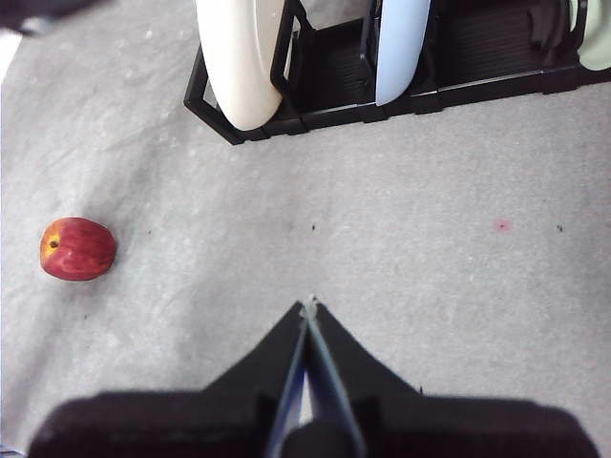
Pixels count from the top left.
Along the gripper's pointing direction, the apple @ x=77, y=245 lies ahead of the fingertips by 31.4 centimeters.
The left/right gap between the gripper fingers and the apple @ x=77, y=245 measures 25.3 centimeters to the left.
